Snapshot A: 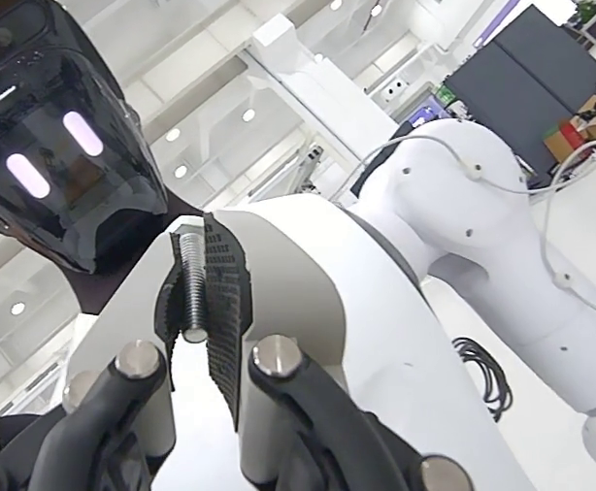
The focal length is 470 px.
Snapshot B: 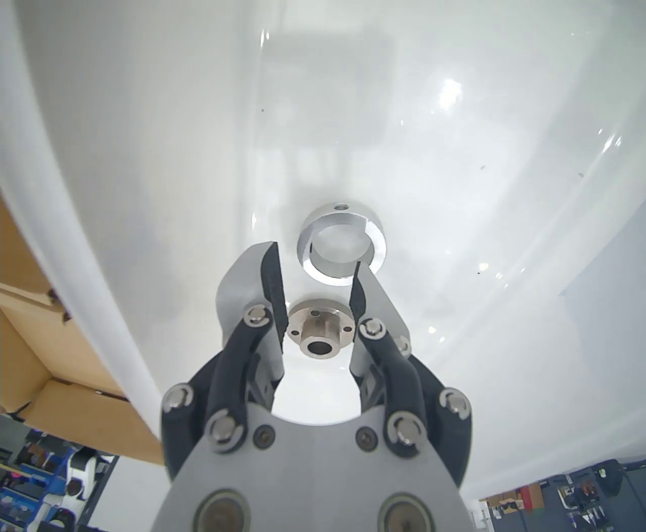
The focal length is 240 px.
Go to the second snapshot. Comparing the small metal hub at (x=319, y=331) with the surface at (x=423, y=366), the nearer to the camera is the surface at (x=423, y=366).
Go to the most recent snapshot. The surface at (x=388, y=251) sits 6.0 inches from the camera.
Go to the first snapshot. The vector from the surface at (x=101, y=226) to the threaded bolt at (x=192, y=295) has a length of 10.5 inches.
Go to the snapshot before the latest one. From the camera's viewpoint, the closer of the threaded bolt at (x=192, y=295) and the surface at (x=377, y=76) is the threaded bolt at (x=192, y=295).
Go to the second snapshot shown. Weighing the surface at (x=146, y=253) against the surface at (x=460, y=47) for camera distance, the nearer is the surface at (x=460, y=47).
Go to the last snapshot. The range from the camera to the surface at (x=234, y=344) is 3.0 inches.
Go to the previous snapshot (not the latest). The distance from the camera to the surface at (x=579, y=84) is 138.4 inches.
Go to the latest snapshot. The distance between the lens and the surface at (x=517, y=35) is 3.3 inches.
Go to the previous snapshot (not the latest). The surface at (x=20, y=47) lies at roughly 11.4 inches from the camera.
